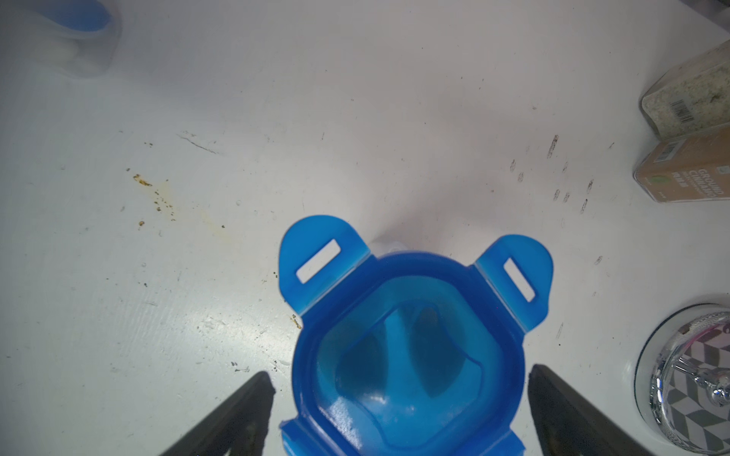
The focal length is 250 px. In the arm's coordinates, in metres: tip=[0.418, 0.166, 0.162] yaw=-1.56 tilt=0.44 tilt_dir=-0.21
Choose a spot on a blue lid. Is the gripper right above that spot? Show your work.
Blue lid: at (409, 364)
Spot straight below the gripper: (385, 372)
Gap right in the picture ≈ 0.010 m
Gap up in the picture ≈ 0.003 m
Picture right, in the arm's axes = (cos(yaw), sin(yaw)) = (cos(-1.56), sin(-1.56)) = (0.011, -1.000)
Picture up, in the arm's axes = (-sin(yaw), cos(yaw)) = (1.000, 0.011)
Move = gap right × picture right + gap up × picture up = 0.010 × (0.011, -1.000) + 0.003 × (1.000, 0.011) = (0.003, -0.010) m
Target = tip + move = (0.418, 0.166) + (0.003, -0.010) = (0.421, 0.156) m
Length of the move = √(0.003² + (-0.010)²) = 0.010 m
Lined up (within 0.02 m)? 0.010 < 0.02, so yes
